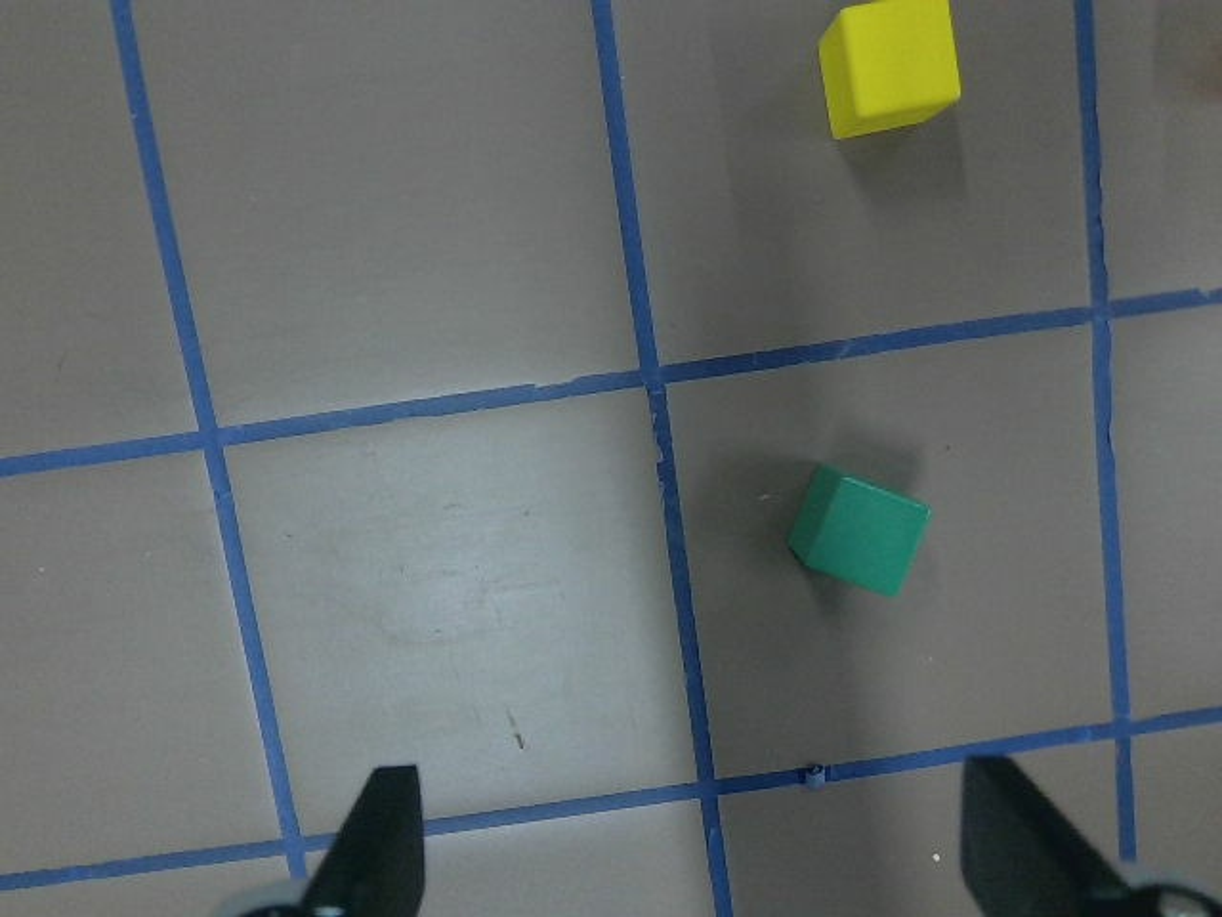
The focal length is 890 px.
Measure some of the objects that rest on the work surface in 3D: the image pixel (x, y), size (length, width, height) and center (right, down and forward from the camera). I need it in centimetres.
- green cube: [863, 533]; [5.6, 4.9, 5.2]; [12.5, 3.3, 46.6] cm

